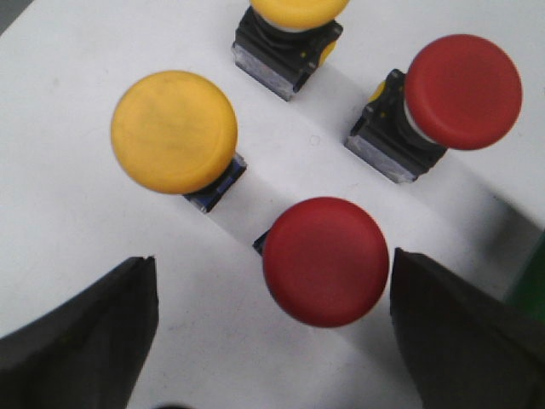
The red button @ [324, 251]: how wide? 3.8 centimetres.
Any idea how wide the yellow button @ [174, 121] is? 3.7 centimetres.
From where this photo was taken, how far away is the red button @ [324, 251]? 12.4 centimetres.
